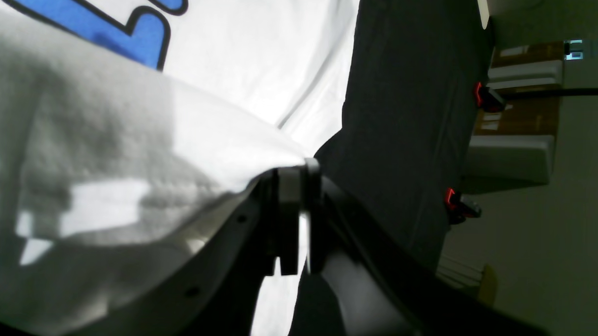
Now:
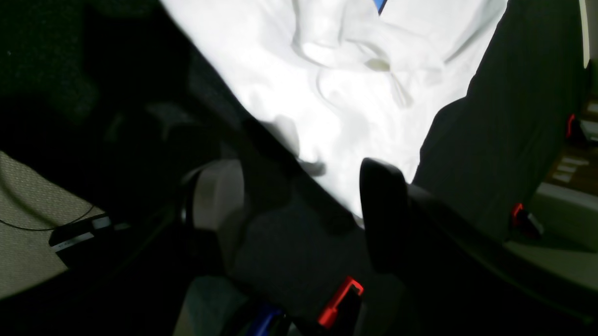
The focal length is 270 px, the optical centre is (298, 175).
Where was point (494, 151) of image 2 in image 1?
[404, 155]
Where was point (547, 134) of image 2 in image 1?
[458, 112]
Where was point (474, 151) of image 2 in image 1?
[381, 168]
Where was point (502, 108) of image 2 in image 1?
[399, 112]
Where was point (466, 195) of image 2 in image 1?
[389, 213]
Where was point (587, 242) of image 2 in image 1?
[529, 177]
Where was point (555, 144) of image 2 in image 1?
[469, 116]
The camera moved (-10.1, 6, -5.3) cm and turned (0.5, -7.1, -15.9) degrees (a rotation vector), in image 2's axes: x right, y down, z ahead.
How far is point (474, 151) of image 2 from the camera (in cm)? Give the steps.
Match in image 1: (381, 168)
Lens distortion: small
Corrected for the turn = (381, 168) rotated by (-0.5, 7.1, 15.9) degrees = (417, 199)
Disparity in x = 417 - 474 = -57 px
Pixels from centre = 417 - 298 = 119 px
Depth = (focal length × move right - pixels from centre × move ahead) / disparity = (270 × (-10.1) - 119 × (-5.3)) / (-57) = (-2727 - (-630.7)) / (-57) = -2096.3 / (-57) = 36.8 cm
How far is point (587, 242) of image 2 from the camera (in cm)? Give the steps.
Match in image 1: (529, 177)
Lens distortion: too large to triangulate
Depth by eye ≈ 148.1 cm
